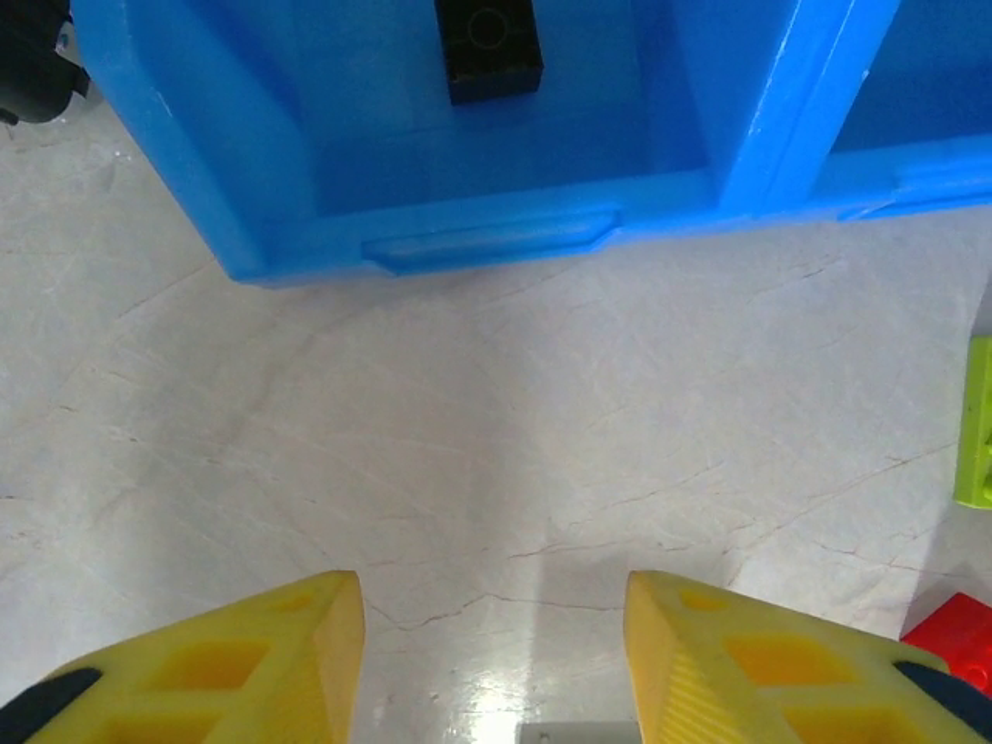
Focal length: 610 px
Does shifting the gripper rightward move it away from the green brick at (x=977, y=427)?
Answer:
No.
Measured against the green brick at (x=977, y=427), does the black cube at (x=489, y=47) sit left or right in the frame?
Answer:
Left.
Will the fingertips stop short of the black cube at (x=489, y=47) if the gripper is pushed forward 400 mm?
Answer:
No.
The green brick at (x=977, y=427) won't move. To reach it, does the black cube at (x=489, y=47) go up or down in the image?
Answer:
Down.
